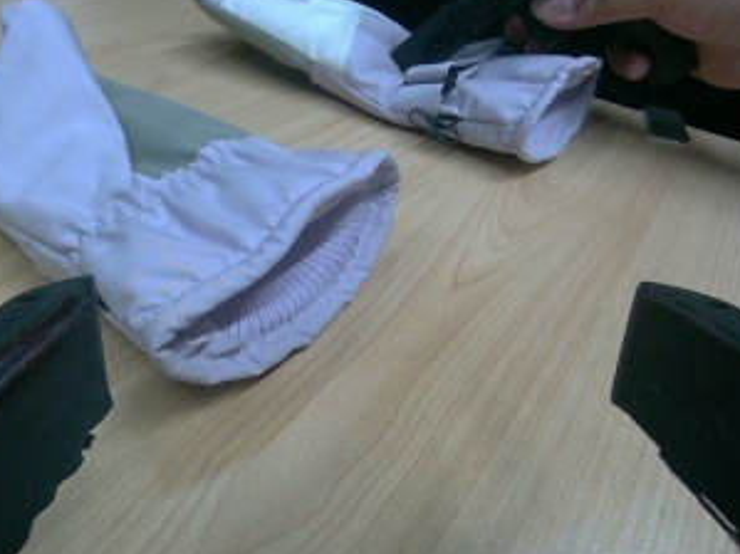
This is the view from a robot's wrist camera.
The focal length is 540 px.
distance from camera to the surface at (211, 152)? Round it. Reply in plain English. Around 7 inches.
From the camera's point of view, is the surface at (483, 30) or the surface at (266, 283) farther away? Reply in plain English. The surface at (483, 30), it's more distant.
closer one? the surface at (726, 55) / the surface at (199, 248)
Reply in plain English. I'd say the surface at (199, 248).
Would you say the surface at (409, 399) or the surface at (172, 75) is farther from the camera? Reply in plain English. Farther: the surface at (172, 75)
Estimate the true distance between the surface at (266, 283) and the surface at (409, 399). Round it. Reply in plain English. Straight line: 2 inches.
